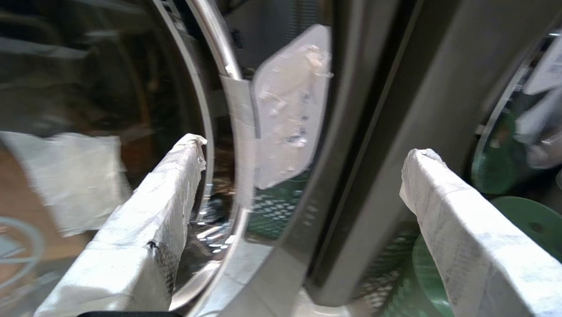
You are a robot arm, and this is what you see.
the spot at column 414, row 19 range from camera: 22.7 centimeters
the spot at column 387, row 79 camera range: 26.4 centimeters
closer: the spot at column 465, row 62 or the spot at column 424, row 1: The spot at column 424, row 1
